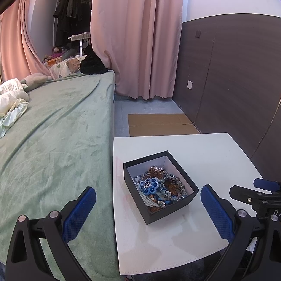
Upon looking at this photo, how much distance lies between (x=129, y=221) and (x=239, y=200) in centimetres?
19.8

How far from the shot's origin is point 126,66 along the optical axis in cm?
148.3

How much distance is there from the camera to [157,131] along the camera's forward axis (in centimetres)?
124.2

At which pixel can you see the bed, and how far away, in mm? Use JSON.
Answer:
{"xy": [47, 134], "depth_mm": 433}

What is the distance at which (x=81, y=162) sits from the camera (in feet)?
1.10

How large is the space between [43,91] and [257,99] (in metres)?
1.69

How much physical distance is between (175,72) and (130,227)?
1790 mm

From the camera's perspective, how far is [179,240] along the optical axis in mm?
189

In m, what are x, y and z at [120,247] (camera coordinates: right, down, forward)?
(-0.040, 0.189, 0.178)

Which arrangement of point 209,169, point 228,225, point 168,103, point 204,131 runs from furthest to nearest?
point 168,103 > point 204,131 > point 209,169 > point 228,225

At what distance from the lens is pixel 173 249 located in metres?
0.17

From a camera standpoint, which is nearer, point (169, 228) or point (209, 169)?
point (169, 228)

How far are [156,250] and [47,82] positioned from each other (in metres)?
1.84

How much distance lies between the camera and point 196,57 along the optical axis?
1115 millimetres

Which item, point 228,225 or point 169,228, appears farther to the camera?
point 169,228

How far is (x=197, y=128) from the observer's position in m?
1.30

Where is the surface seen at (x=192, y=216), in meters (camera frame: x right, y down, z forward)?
(0.107, 0.156, 0.229)

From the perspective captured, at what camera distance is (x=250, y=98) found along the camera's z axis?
603 millimetres

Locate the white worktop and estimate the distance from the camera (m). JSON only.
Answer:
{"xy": [209, 151], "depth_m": 0.387}
